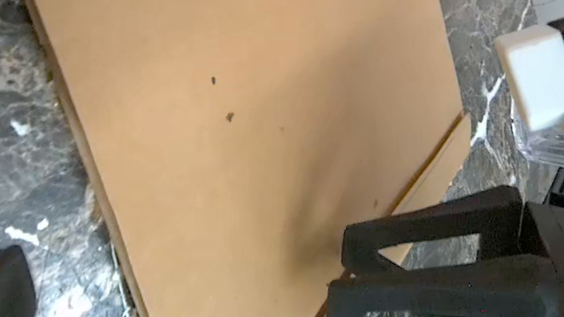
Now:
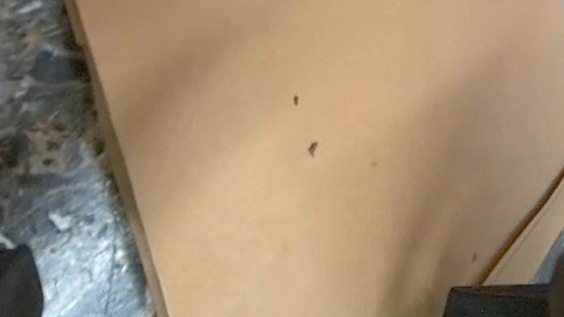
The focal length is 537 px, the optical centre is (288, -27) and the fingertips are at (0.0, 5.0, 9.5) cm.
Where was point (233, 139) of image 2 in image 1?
[164, 110]
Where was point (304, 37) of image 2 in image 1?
[216, 28]
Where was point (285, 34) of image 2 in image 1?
[200, 31]
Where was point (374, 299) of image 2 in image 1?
[284, 231]
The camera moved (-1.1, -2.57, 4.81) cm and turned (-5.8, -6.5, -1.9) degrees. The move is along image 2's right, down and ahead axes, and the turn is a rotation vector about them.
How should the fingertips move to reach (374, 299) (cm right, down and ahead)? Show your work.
In image 1: (284, 231)
Lens distortion: small
Corrected for the turn = (284, 231) rotated by (5.8, 6.5, 1.9) degrees = (337, 169)
Shift in y = 169 - 299 = -130 px
Pixels from centre = 169 - (-27) = 196 px
Depth = (focal length * move down - pixels from centre * move ahead) / shift = (537 * (-2.57) - 196 * 4.81) / (-130) = (-1380.09 - 942.76) / (-130) = -2322.85 / (-130) = 17.9 cm
Right of the camera ≈ 2.9 cm
Down from the camera ≈ 10.2 cm
From the fingertips = (right, down, depth) - fingertips = (2.9, 10.2, 17.9) - (0.0, 5.0, 9.5) = (2.9, 5.2, 8.4) cm
Between the fingers? no
